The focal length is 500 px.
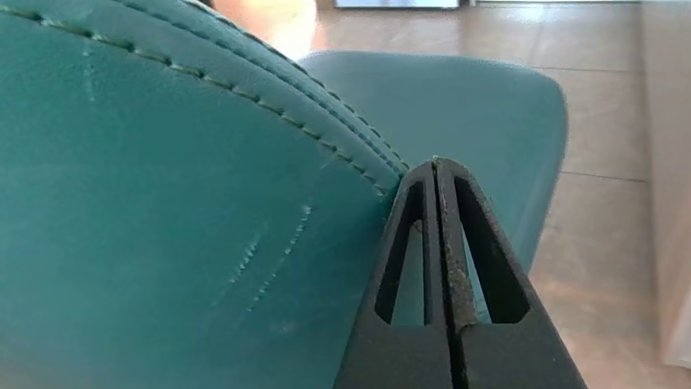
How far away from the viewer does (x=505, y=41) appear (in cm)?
190.1

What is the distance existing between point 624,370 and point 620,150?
2.227 ft

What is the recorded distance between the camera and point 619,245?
3.329 ft

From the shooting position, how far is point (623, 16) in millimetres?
1907

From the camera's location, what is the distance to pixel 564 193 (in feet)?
3.845

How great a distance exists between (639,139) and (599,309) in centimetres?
62.1

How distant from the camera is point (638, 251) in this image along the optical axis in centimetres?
99.4

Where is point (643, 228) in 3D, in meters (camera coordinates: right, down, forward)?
(0.662, 0.076, 1.041)

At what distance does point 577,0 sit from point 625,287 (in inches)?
60.72

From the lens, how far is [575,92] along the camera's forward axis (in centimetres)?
152.7

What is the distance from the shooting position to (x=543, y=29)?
1.929m

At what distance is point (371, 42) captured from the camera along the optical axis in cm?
210.9

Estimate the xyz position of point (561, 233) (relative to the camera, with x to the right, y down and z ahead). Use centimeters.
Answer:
(48.5, 8.8, 107.5)

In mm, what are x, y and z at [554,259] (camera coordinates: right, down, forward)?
(446, 138, 1023)

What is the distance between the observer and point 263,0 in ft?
9.175
